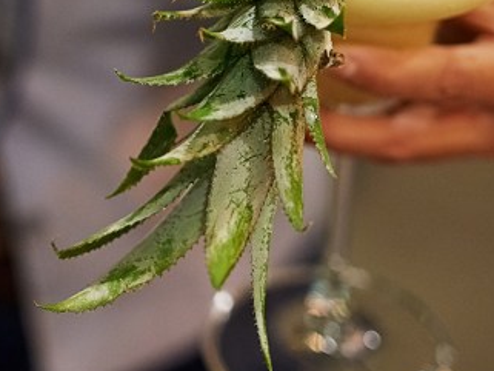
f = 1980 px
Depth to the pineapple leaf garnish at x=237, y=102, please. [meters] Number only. 0.499
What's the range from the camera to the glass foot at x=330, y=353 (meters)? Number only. 0.672
